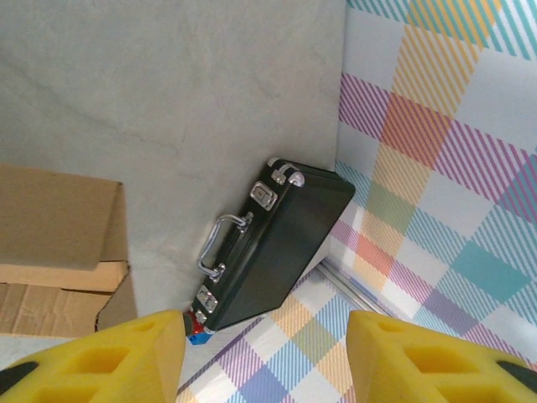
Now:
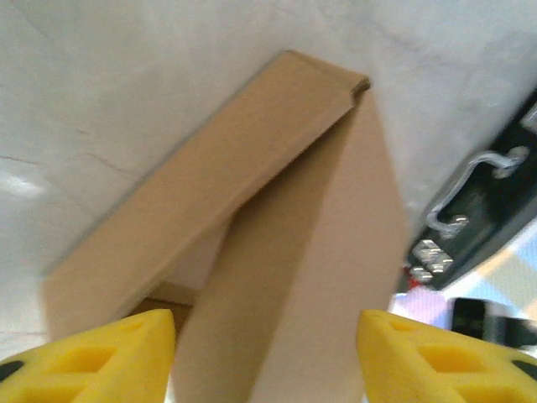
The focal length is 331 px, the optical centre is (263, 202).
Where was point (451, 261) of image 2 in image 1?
[216, 303]
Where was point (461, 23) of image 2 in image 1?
[145, 118]
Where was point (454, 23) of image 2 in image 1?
[138, 116]
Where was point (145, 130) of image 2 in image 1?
out of view
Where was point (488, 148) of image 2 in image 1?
[236, 212]
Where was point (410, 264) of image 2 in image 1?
[193, 309]
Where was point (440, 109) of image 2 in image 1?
[160, 171]
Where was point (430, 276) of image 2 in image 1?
[205, 318]
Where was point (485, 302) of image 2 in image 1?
[197, 315]
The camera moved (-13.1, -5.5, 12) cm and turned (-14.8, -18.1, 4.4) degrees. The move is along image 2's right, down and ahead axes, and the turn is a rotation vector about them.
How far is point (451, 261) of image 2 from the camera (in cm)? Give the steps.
In image 1: (216, 303)
Lens distortion: small
Corrected for the turn = (216, 303) rotated by (14.8, 18.1, -4.4) degrees = (326, 214)
Shift in x = 326 - 451 = -125 px
Pixels from centre = 326 - 263 = 63 px
Depth = (focal length · move right - pixels from centre · move ahead) / shift = (331 · (-13.1) - 63 · 12) / (-125) = (-4336.1 - 756) / (-125) = -5092.1 / (-125) = 40.7 cm
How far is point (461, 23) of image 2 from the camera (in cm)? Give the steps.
In image 1: (145, 118)
Lens distortion: small
Corrected for the turn = (145, 118) rotated by (14.8, 18.1, -4.4) degrees = (239, 33)
Shift in x = 239 - 461 = -222 px
Pixels from centre = 239 - 263 = -24 px
Depth = (focal length · move right - pixels from centre · move ahead) / shift = (331 · (-13.1) - (-24) · 12) / (-222) = (-4336.1 - (-288)) / (-222) = -4048.1 / (-222) = 18.2 cm
